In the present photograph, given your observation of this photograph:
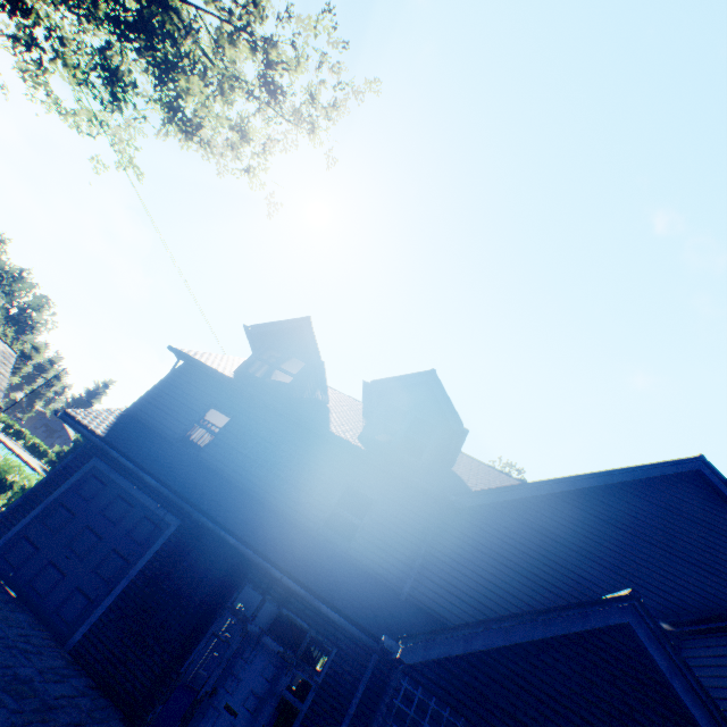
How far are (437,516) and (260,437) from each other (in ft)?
17.7

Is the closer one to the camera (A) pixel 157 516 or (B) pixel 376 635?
(B) pixel 376 635

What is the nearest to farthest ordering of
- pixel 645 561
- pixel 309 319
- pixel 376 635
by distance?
1. pixel 376 635
2. pixel 645 561
3. pixel 309 319

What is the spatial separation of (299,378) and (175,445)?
4.21 meters

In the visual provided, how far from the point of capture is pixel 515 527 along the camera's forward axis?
9086mm

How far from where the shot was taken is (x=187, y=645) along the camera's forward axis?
7.58 m

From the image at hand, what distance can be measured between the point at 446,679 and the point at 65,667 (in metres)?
7.24

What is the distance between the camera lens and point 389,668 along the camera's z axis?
24.1 ft

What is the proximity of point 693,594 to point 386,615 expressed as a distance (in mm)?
6996

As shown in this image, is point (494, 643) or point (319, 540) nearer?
point (494, 643)

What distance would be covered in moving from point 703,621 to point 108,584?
12371mm

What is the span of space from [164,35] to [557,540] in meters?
16.1

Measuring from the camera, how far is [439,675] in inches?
212

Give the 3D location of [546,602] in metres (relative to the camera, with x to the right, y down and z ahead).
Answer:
(4.07, 5.30, 8.06)

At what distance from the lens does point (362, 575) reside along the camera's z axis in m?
8.23

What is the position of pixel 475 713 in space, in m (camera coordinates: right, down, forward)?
(1.57, 4.93, 5.11)

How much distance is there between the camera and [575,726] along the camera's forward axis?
5.04m

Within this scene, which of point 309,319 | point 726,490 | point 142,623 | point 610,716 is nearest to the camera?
point 610,716

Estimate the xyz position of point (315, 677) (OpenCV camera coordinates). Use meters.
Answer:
(-0.96, 6.26, 7.24)

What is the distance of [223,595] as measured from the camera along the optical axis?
26.7 feet

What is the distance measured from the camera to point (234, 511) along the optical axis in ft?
28.1

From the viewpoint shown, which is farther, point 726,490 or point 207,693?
point 726,490

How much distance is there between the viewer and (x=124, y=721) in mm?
6715
